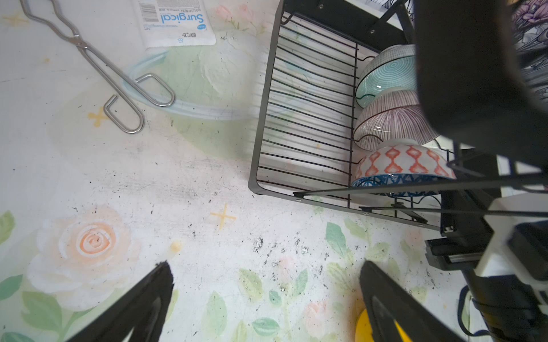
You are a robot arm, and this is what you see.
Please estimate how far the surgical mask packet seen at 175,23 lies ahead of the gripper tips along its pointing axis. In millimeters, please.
Looks like 263 mm.

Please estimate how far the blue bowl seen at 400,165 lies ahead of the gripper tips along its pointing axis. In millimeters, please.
Looks like 131 mm.

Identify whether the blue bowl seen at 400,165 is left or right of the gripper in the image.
My answer: right.

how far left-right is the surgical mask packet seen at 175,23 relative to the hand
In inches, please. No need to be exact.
Close to 5 in left.

